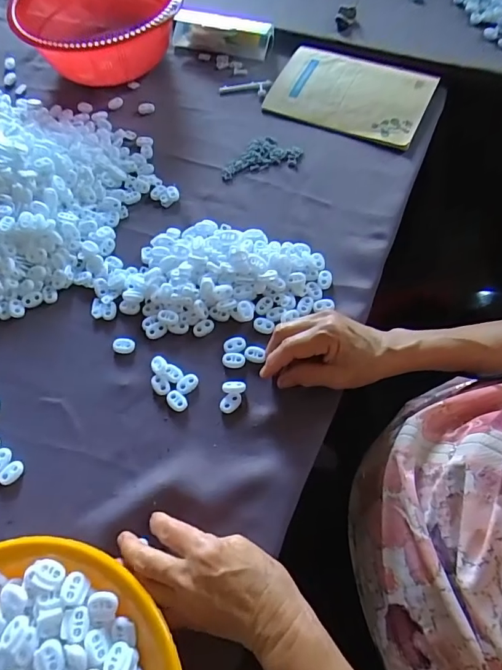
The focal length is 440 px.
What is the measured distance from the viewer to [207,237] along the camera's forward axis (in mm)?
512

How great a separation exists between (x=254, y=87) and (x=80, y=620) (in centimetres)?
66.7

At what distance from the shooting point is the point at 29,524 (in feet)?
1.270

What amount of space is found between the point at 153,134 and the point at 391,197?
0.333 m

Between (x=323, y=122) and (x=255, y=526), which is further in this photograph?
(x=323, y=122)

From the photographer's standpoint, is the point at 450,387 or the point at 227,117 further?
the point at 227,117

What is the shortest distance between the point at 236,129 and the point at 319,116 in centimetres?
11.5

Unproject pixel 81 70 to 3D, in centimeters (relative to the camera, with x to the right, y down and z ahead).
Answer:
(-24.1, -37.6, 63.1)

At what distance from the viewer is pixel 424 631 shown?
13.02 inches

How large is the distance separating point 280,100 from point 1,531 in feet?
1.987

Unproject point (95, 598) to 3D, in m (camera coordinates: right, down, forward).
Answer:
(-0.114, 0.194, 0.327)

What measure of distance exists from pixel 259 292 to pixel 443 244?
690mm

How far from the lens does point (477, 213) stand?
96.5 centimetres

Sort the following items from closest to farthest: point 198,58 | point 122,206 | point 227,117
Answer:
1. point 122,206
2. point 227,117
3. point 198,58

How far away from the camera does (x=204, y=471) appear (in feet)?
1.305

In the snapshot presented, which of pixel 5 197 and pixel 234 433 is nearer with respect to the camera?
pixel 234 433

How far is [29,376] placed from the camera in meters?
0.454

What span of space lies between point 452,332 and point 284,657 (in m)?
0.304

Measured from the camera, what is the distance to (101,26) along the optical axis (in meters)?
0.769

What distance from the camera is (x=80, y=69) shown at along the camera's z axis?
628mm

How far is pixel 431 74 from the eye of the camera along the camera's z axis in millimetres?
621

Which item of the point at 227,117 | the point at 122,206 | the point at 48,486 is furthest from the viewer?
the point at 227,117

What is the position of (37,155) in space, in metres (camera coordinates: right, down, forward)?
(-0.256, -0.214, 0.530)
